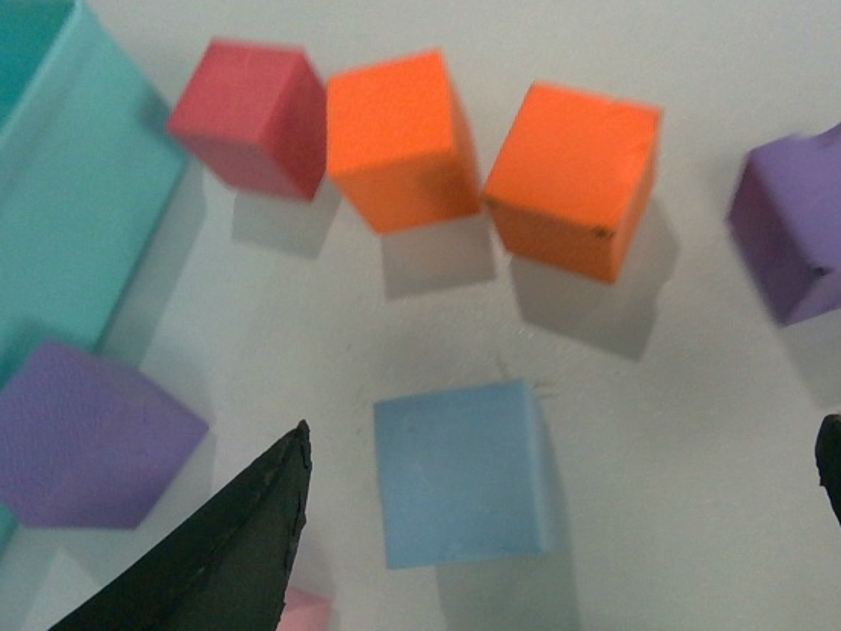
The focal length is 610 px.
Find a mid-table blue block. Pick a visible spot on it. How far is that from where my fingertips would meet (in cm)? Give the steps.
Where the fingertips would meet: at (536, 436), depth ≈ 10.0 cm
Mid-table blue block: at (462, 453), depth ≈ 22.0 cm
Ahead = object depth - fingertip depth = 22.0 - 10.0 = 12.0 cm
Right of the fingertips ≈ -1.7 cm
Down from the fingertips ≈ 3.3 cm
Total distance = √(ahead² + right² + down²) = √(12.0² + (-1.7)² + 3.3²) = 12.6 cm
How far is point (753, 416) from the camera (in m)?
0.266
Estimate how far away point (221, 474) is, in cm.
30.7
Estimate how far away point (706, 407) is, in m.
0.272
